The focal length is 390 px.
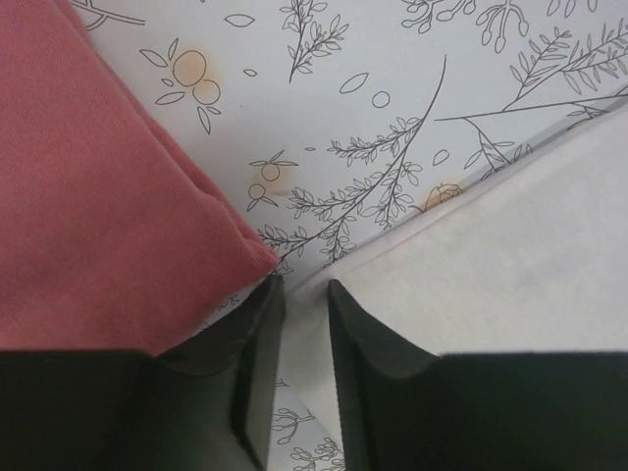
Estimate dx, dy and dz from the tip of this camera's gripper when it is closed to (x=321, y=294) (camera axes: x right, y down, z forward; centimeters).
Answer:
(0.7, 0.4, 0.3)

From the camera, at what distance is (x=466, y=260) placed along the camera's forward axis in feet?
0.49

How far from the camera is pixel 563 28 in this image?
0.13 meters

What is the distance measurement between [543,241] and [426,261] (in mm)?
46

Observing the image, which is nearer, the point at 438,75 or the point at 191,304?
the point at 191,304

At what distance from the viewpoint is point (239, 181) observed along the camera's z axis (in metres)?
0.14

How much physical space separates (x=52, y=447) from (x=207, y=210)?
0.267ft

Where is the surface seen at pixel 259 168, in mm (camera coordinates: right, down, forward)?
(-17, -26, 144)

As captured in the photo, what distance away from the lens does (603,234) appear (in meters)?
0.15

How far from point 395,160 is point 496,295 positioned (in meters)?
0.07

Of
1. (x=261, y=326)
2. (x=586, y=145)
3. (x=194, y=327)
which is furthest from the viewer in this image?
(x=586, y=145)

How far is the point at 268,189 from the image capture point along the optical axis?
14.5cm

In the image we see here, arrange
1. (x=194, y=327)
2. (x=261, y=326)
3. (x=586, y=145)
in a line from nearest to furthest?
1. (x=261, y=326)
2. (x=194, y=327)
3. (x=586, y=145)

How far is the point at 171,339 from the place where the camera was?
0.12m

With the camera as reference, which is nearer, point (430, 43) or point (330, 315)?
point (330, 315)

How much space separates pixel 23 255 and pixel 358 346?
0.09 meters

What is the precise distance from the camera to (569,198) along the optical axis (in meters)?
0.14

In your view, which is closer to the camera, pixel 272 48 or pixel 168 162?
pixel 168 162

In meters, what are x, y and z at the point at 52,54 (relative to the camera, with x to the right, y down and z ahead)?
(-0.068, -0.050, 0.103)

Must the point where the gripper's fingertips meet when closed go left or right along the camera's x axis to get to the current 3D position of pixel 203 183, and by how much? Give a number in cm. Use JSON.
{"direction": "left", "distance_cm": 3.2}

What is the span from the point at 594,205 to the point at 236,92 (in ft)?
0.46

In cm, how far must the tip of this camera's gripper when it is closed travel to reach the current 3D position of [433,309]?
5.4

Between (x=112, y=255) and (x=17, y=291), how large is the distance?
0.03 meters

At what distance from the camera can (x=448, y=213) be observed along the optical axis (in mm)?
146

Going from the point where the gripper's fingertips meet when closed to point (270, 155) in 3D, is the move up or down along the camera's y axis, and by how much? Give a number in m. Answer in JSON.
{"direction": "up", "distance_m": 0.049}

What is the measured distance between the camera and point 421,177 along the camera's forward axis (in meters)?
0.14

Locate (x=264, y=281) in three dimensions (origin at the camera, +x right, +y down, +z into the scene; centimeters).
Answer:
(-1.5, 1.5, 13.7)
